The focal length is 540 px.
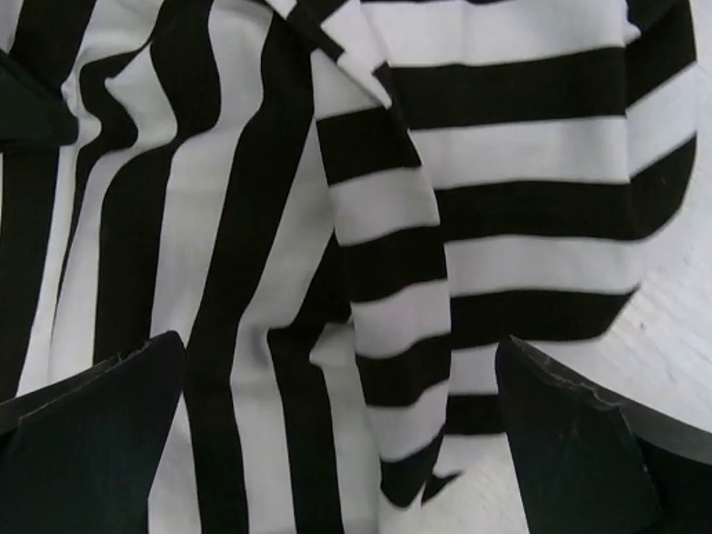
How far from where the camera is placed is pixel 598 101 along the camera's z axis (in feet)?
0.559

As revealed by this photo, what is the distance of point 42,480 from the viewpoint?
0.084 metres

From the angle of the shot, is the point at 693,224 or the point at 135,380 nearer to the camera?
the point at 135,380

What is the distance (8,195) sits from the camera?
0.771 ft

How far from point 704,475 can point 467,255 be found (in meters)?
0.128

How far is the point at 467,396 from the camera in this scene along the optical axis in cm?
19.4

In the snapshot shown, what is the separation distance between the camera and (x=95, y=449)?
3.97 inches

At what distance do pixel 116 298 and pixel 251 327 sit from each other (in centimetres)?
5.4

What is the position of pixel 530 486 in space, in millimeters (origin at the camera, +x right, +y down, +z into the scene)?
(39, 49, 118)

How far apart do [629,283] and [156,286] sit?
0.551 ft

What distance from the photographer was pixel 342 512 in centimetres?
21.5

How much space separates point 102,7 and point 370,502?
0.226 m

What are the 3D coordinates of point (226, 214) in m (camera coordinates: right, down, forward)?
(-0.046, -0.018, 0.192)

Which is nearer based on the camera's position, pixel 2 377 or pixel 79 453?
pixel 79 453

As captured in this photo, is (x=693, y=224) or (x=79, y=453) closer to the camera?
(x=79, y=453)

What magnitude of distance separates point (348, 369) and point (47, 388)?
0.400 feet

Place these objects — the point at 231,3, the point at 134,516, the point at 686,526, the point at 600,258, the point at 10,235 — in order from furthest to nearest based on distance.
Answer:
1. the point at 10,235
2. the point at 231,3
3. the point at 600,258
4. the point at 134,516
5. the point at 686,526

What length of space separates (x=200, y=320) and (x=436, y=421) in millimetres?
95

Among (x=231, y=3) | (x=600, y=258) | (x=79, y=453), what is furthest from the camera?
(x=231, y=3)

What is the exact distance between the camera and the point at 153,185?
19.2cm

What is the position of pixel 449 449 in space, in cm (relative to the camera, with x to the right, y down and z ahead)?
(3.6, 7.0, 20.4)

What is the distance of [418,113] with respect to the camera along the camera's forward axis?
17.7cm

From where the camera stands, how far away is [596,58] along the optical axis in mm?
169
